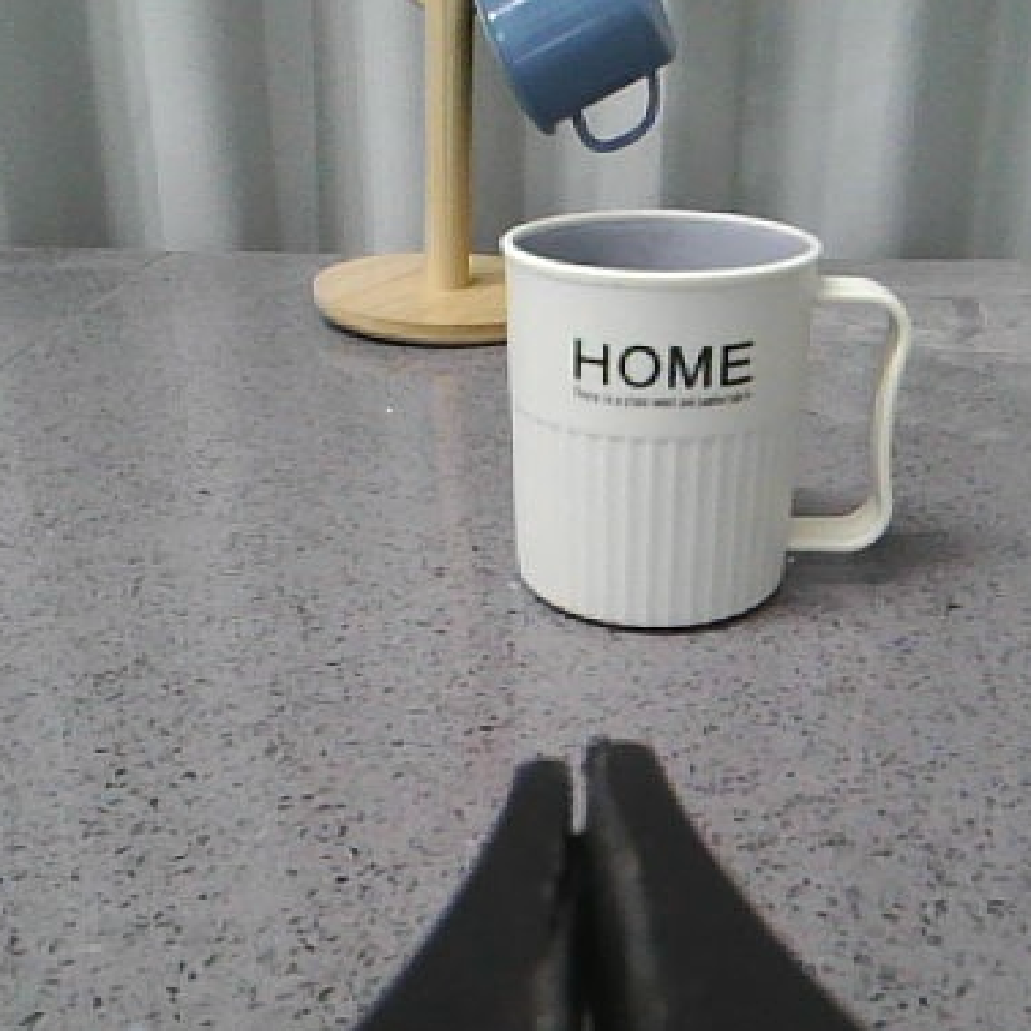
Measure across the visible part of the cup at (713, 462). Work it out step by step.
True size ≈ 11.3 cm
Endpoints: (702, 212), (721, 618)
Apparent size = √((721 - 702)² + (618 - 212)²) = 406 px
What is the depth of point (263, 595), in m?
0.358
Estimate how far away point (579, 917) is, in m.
0.089
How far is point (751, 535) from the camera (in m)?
0.341
